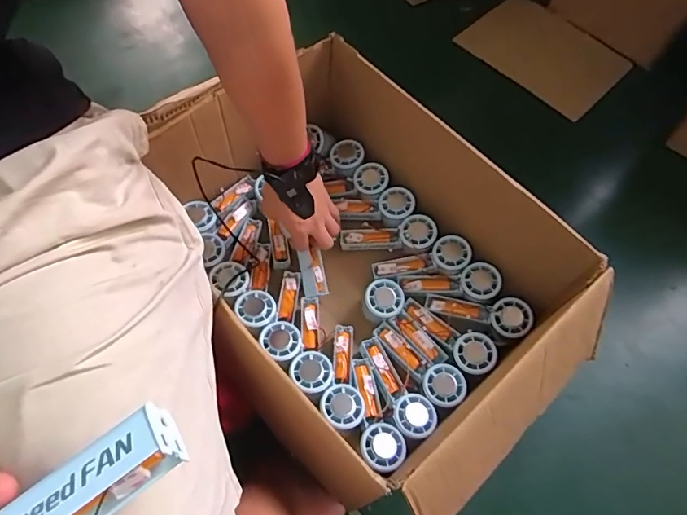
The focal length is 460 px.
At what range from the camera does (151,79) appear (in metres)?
1.088

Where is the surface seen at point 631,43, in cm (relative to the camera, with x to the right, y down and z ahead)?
(81.2, -60.3, 130.8)

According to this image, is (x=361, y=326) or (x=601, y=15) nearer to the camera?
(x=361, y=326)

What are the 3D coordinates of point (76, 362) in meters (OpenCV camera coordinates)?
(-0.162, 0.063, 0.281)

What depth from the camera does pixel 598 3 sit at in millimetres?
1335

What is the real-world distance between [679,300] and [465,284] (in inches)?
26.57

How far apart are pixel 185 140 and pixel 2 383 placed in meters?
0.428

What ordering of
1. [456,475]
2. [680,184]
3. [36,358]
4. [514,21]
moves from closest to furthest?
[36,358] → [456,475] → [680,184] → [514,21]

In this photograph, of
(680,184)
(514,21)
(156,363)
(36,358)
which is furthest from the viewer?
(514,21)

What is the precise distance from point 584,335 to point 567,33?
3.855ft

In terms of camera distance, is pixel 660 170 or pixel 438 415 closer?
pixel 438 415

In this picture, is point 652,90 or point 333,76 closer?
point 333,76

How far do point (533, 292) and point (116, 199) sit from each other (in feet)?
1.744

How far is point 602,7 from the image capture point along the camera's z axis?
52.34 inches

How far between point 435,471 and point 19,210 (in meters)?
0.498

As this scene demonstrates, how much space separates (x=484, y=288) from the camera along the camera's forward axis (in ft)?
2.271

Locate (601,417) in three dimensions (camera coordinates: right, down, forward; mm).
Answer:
(519, 322, 934)

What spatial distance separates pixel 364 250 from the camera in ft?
2.465

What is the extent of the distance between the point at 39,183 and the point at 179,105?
1.074 feet

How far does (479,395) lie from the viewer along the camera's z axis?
2.029 feet

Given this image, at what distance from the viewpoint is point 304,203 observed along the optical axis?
1.916 feet

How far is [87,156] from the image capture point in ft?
1.050

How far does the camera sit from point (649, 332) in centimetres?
102.9
